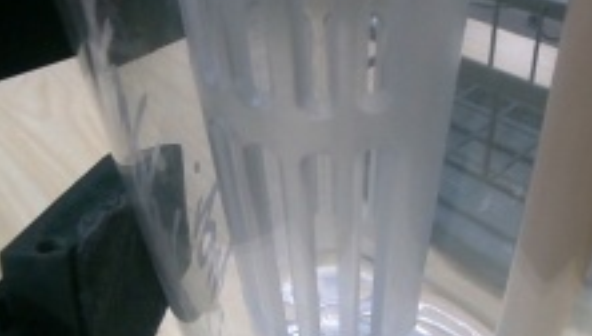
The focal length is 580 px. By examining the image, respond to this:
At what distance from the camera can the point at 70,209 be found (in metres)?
0.075

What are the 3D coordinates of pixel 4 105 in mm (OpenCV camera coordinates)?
(-210, -46, 434)

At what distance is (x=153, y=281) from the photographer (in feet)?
0.283

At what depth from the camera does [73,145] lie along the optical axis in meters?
0.386

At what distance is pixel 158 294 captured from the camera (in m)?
0.088

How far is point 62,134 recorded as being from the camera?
396 mm

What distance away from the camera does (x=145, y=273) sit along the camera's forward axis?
84 millimetres

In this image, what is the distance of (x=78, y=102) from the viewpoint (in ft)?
1.409

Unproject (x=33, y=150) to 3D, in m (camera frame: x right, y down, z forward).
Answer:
(-0.167, -0.012, 0.384)

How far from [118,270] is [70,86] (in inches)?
16.07

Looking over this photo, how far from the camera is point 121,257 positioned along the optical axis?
0.077 meters
